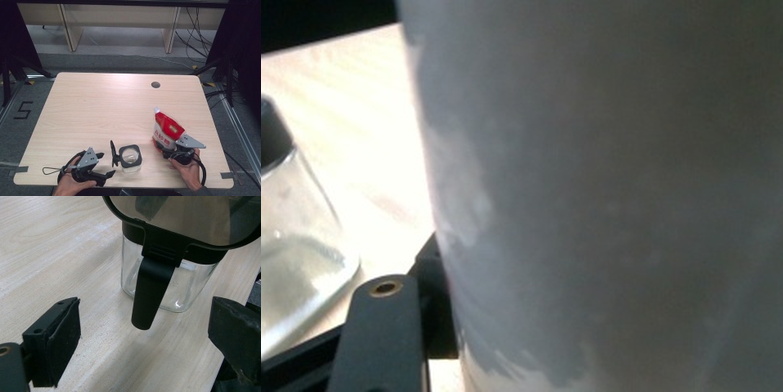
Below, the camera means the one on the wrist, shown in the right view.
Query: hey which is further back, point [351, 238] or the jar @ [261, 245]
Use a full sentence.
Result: Comparing how far point [351, 238] and the jar @ [261, 245] are from the camera, the farther is point [351, 238].
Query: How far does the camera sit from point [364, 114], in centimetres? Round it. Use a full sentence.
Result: The estimated depth of point [364, 114] from the camera is 31 centimetres.
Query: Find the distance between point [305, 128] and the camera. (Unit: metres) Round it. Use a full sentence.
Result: In this image, the depth of point [305, 128] is roughly 0.30 metres.
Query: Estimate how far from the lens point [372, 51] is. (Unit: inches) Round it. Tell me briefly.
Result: The camera is separated from point [372, 51] by 17 inches.
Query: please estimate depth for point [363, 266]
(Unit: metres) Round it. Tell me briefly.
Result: Point [363, 266] appears at a camera distance of 0.18 metres.
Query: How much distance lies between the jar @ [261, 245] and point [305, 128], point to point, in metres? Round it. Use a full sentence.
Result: The 3D distance between the jar @ [261, 245] and point [305, 128] comes to 0.21 metres.
